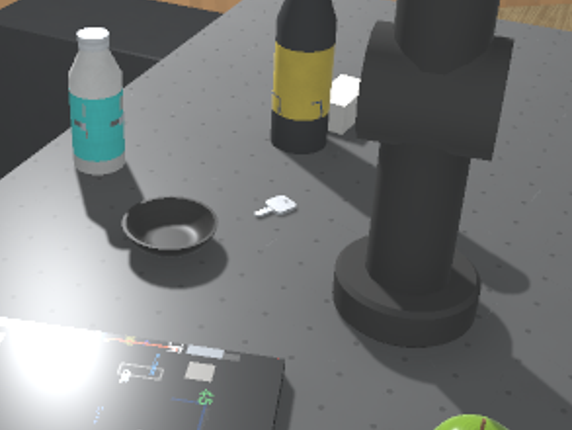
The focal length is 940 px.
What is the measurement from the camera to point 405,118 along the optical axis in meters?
0.651

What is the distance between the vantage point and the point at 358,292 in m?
0.738

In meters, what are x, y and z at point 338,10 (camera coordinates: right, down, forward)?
(0.075, -0.290, 1.338)

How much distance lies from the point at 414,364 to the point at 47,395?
0.894 ft

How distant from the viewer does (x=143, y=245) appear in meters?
0.793

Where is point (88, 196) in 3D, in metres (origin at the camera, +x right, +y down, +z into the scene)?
(-0.190, -0.018, 0.893)

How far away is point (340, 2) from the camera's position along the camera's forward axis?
4.478 feet

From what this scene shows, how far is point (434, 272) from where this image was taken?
2.401ft

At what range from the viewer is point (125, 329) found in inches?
28.98

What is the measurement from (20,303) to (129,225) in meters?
0.125

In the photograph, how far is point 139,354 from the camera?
690mm

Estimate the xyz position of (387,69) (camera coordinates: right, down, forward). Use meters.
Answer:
(0.069, -0.099, 0.644)

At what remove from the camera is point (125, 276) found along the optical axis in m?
0.792

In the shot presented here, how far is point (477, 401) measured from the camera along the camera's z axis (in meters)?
0.698
